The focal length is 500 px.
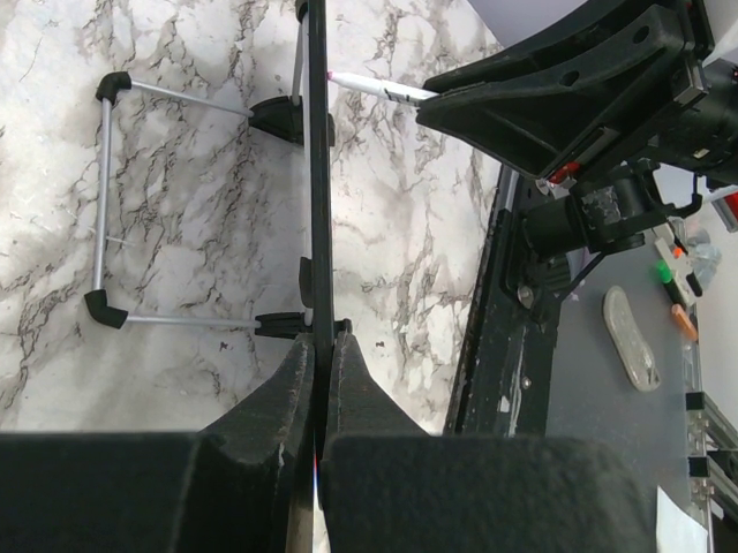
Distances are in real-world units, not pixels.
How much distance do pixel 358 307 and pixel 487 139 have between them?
0.17 meters

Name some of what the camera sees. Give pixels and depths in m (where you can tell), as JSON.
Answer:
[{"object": "white marker", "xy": [378, 85], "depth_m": 0.275}, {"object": "wire stand", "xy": [104, 197]}]

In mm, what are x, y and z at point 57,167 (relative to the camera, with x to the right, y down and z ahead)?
(-174, -61, 271)

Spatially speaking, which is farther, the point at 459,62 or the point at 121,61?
the point at 459,62

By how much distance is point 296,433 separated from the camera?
0.259 ft

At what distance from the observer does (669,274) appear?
877mm

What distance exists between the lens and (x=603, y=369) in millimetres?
649

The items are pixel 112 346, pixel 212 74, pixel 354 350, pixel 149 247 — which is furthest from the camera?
pixel 212 74

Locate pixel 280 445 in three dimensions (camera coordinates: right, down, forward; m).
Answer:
(-0.012, 0.024, 0.069)

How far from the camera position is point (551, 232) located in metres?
0.56

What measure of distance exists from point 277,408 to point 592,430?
0.60 metres

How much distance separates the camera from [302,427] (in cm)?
7.9

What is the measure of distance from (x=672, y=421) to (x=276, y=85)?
0.74m

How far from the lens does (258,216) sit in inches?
13.97

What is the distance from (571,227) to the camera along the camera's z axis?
21.49 inches

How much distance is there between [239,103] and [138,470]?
374mm

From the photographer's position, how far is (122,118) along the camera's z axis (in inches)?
11.97

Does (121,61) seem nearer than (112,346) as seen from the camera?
No
